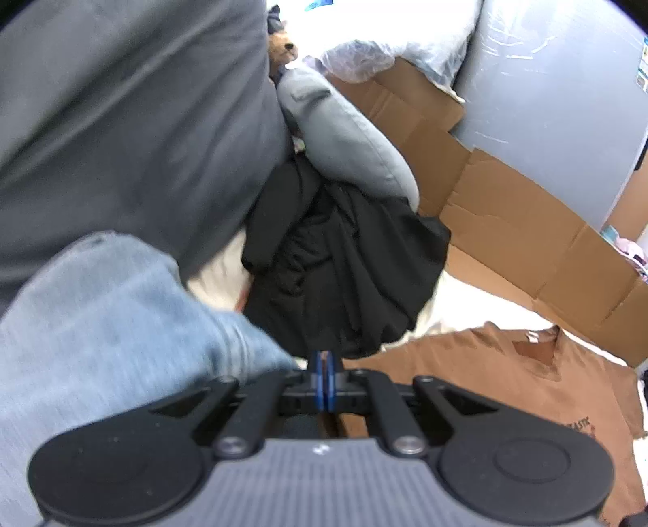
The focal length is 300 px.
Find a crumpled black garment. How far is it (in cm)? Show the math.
Pixel: (344, 263)
Edge pixels: (246, 234), (425, 307)
Size in the image = sqrt((425 - 246)^2 + (307 - 234)^2) = 193 px
True size ≈ 22.4 cm
Distance from the camera = focal length * true size / size in the image = 300 * 22.4 / 193 = 34.8 cm
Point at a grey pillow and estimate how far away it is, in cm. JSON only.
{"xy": [344, 134], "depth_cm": 32.0}
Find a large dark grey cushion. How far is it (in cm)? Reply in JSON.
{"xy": [121, 121], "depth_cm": 16.6}
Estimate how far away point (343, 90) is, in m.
0.487
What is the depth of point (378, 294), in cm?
31.7
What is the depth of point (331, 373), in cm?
10.7
